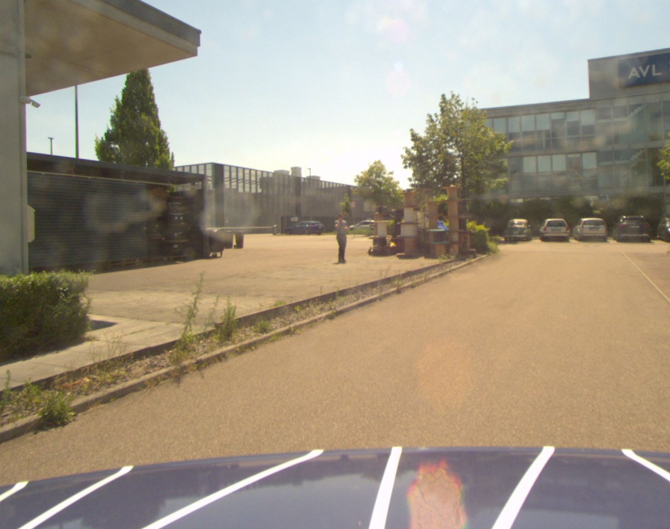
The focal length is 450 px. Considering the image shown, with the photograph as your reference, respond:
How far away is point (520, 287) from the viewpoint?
10.8m

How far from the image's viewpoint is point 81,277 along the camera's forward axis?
52.0 feet

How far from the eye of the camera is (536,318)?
737 cm

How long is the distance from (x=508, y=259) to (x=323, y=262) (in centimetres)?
752

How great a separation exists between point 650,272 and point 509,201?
25925mm

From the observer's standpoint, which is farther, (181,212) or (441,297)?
(181,212)

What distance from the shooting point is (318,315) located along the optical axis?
26.3 ft

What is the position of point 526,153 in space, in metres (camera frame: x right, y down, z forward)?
(16.53, -9.42, 35.86)

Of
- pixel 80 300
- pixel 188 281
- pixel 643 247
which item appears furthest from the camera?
pixel 643 247

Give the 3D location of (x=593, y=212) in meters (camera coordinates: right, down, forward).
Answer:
(19.30, -3.79, 30.72)

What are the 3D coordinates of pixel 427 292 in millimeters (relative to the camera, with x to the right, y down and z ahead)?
(2310, 687, 10795)

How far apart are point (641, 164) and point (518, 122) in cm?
1059

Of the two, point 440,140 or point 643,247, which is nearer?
point 643,247

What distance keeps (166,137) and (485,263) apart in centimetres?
1687

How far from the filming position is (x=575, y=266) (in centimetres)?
1478

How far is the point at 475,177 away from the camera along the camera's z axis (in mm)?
32785

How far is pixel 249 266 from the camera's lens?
1691 centimetres

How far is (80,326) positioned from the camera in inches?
231

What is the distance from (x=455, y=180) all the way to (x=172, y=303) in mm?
22501

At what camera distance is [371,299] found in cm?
959

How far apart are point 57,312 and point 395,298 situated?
6144 mm

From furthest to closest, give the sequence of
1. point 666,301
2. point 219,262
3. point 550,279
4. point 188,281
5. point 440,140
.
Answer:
point 440,140
point 219,262
point 188,281
point 550,279
point 666,301

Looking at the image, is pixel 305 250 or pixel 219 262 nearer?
pixel 219 262
